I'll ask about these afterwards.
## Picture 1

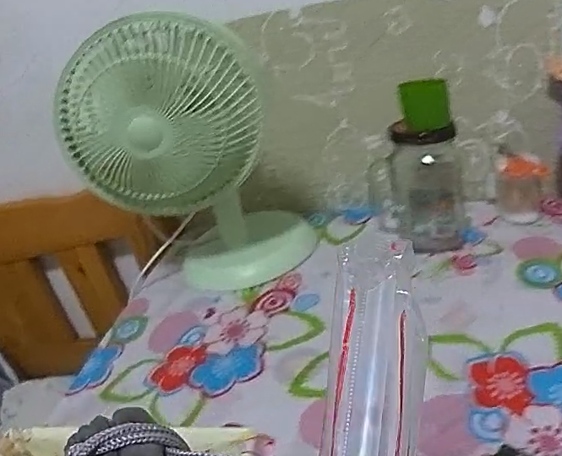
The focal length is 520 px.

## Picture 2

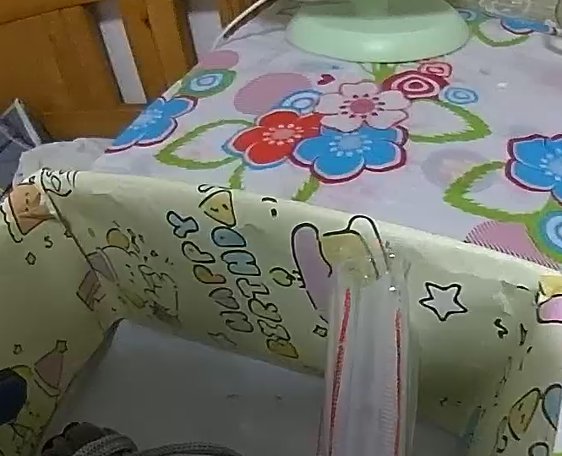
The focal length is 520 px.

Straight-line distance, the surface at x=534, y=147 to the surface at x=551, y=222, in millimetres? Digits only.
78

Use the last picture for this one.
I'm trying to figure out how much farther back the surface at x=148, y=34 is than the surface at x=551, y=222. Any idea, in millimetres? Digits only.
420

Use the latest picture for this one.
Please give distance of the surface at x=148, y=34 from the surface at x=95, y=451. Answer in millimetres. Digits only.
651

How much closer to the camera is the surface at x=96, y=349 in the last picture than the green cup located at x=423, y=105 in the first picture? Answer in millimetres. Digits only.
273

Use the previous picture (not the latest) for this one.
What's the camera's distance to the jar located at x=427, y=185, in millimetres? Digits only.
528

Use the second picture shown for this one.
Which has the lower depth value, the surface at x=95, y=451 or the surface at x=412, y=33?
surface at x=95, y=451

